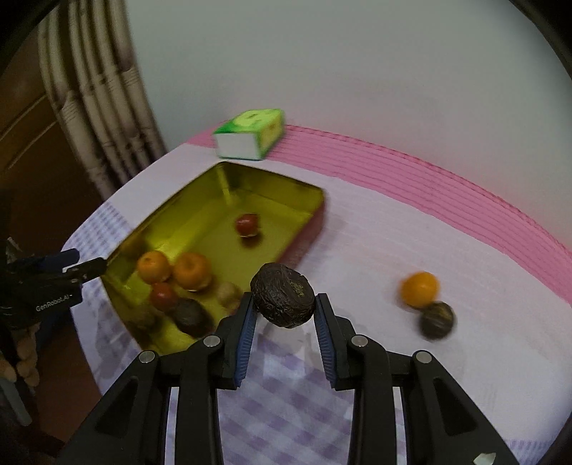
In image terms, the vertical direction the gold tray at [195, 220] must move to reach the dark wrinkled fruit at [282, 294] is down.
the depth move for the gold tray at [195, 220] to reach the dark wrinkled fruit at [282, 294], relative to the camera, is closer
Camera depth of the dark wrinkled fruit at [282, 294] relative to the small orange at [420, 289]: closer.
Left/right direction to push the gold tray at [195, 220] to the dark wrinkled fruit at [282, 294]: right.
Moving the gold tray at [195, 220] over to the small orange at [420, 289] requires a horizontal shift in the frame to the right.
